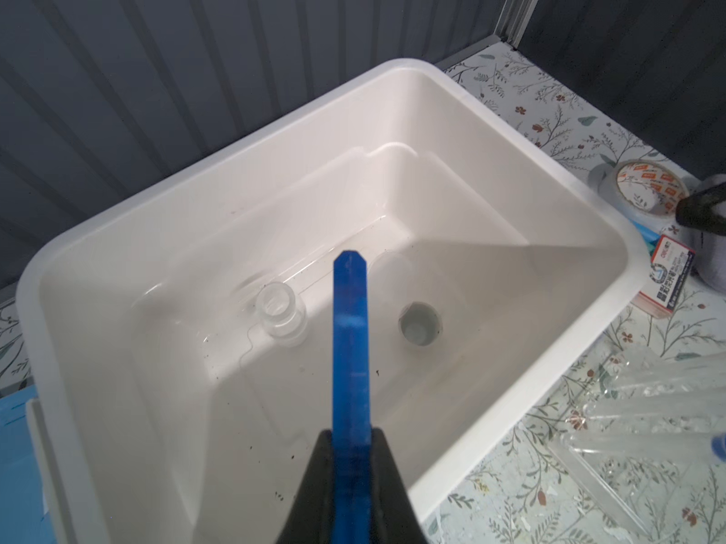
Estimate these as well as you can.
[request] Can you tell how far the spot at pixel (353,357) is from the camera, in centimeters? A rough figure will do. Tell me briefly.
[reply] About 9 cm.
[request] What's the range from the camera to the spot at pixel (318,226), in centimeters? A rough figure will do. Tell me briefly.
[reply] The depth is 33 cm.
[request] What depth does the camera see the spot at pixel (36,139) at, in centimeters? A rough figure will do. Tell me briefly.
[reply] I'd say 29 cm.
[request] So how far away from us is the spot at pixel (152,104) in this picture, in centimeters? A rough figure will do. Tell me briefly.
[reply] Close to 33 cm.
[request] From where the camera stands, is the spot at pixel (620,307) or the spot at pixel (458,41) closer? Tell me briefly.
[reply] Pretty sure it's the spot at pixel (620,307).
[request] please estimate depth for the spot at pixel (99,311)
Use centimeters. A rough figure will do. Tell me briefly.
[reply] Around 20 cm.
